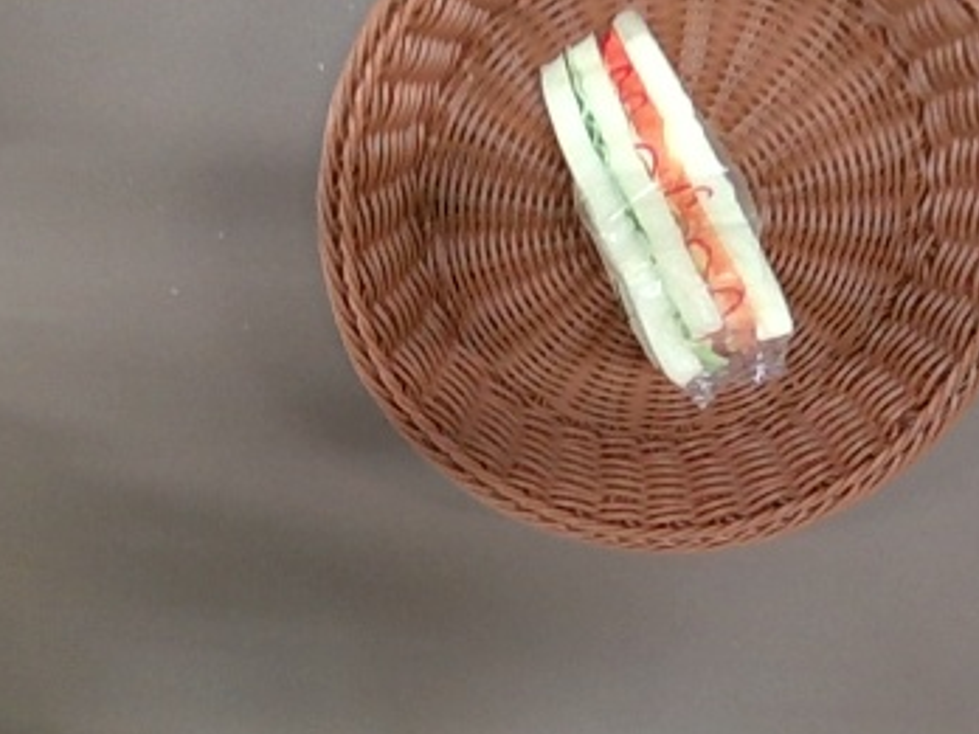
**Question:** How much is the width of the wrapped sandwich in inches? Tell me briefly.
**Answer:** Just about 2.1 inches.

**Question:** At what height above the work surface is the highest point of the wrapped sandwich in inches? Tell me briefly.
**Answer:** It reaches 5.3 inches.

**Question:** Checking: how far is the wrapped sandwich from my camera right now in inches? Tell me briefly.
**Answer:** 15.5 inches from the camera.

